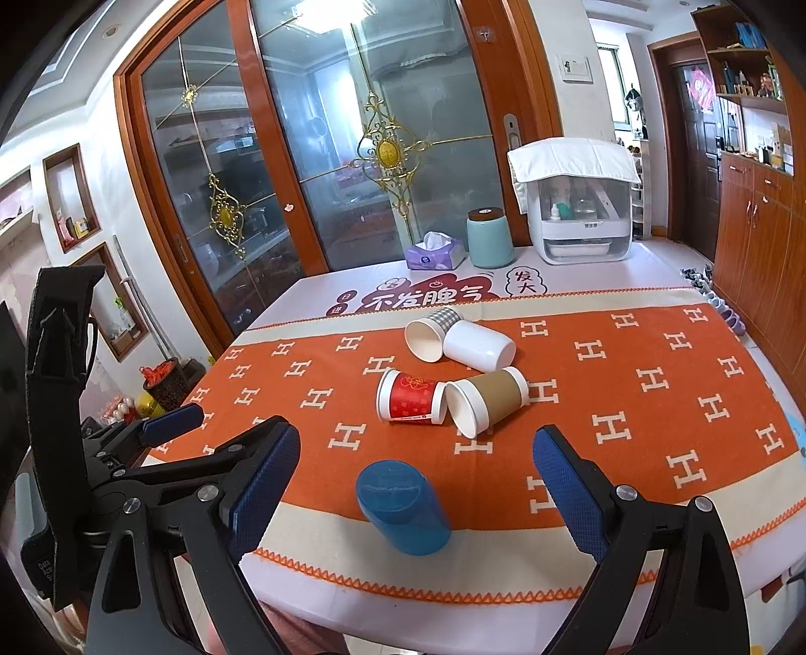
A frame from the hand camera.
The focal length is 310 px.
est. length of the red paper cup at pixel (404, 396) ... 8.7 centimetres
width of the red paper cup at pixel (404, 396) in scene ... 6.0 centimetres
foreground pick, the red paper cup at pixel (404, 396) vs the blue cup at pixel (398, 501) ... The blue cup
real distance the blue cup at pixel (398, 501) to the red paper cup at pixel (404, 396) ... 17.3 centimetres
